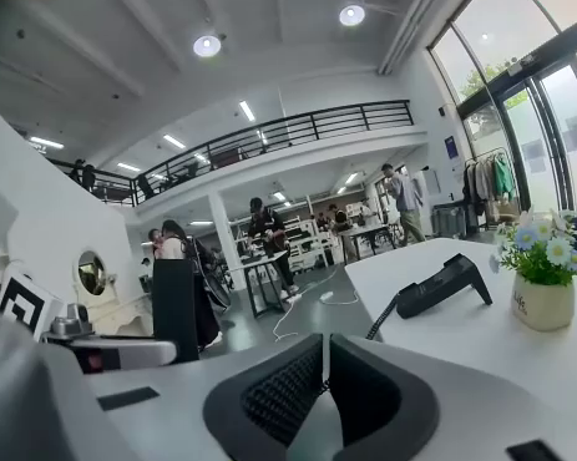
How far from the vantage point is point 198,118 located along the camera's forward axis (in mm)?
5359

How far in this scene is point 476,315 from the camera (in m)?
0.222

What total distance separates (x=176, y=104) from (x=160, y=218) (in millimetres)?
3188

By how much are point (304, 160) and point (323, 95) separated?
6.645ft

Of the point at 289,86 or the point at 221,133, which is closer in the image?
the point at 289,86

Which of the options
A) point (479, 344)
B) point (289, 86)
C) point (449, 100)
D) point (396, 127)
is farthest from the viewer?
point (289, 86)

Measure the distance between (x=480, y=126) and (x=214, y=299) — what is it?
17.376ft

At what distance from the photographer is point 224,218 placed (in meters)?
4.359

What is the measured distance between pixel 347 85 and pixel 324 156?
2.341 m

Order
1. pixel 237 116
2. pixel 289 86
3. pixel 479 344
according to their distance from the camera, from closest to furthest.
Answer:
1. pixel 479 344
2. pixel 289 86
3. pixel 237 116

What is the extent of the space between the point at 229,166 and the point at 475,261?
4.495 metres

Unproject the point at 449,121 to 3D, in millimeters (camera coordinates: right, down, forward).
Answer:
(3205, -2399, 2775)

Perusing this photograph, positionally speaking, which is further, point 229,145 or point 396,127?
point 229,145

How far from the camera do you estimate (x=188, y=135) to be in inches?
234.70

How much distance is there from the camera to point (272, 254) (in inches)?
105.28

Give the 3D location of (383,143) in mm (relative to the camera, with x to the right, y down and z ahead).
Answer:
(2135, -2087, 3876)

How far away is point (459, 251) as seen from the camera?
1.833ft

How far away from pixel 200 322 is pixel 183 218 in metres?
4.548

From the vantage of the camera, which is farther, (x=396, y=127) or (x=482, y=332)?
(x=396, y=127)

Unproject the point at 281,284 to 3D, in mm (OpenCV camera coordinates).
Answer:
(-130, 830, 2864)

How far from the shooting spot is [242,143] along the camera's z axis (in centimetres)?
456.3

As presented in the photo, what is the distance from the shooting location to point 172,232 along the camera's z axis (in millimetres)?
2079

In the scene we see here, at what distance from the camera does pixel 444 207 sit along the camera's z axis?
328.0cm
